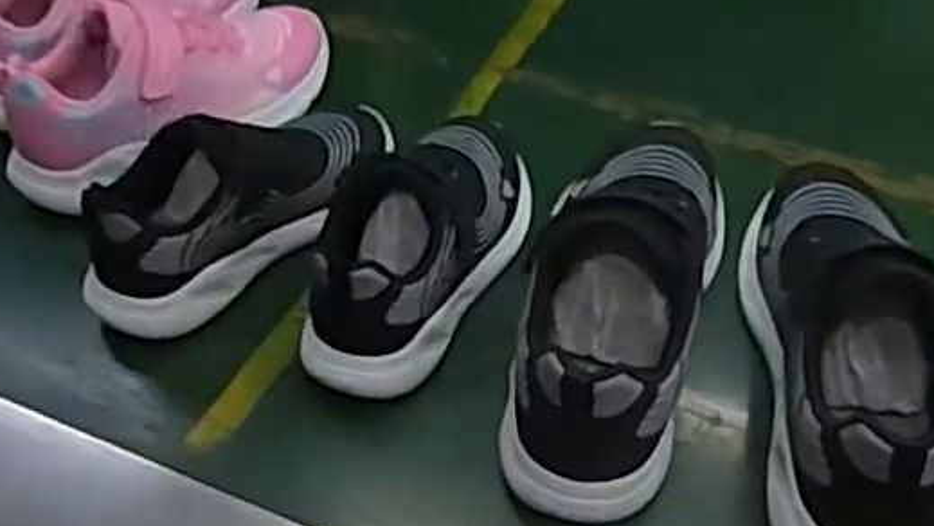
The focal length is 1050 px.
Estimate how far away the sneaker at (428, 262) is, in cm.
57.5
